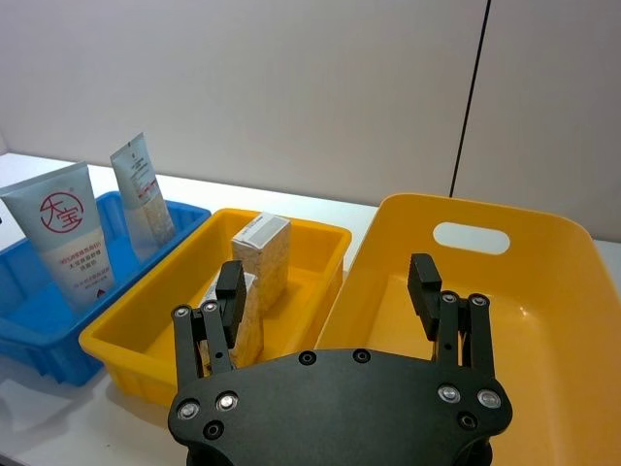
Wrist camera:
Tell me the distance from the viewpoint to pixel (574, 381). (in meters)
0.321 m
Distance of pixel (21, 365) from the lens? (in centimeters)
37.8 cm
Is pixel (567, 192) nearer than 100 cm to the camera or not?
Yes
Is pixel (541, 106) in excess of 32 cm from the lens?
Yes
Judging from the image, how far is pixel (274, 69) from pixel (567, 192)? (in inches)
18.3 in
